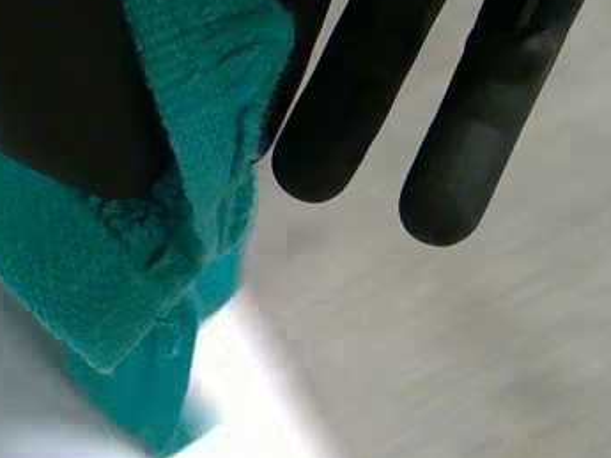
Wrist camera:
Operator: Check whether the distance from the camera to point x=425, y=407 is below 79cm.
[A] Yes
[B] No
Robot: A
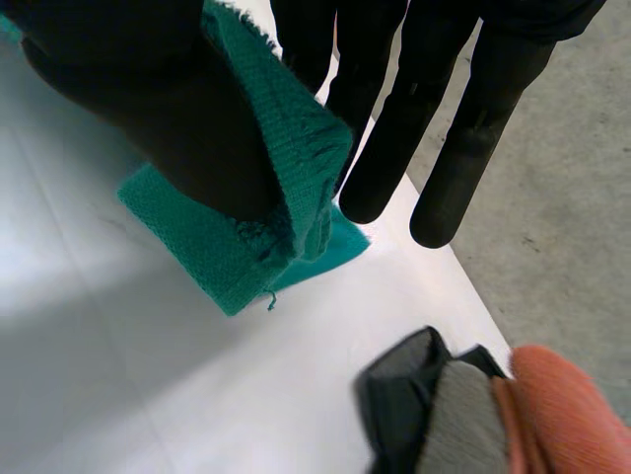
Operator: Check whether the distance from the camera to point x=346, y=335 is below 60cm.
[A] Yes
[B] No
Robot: A
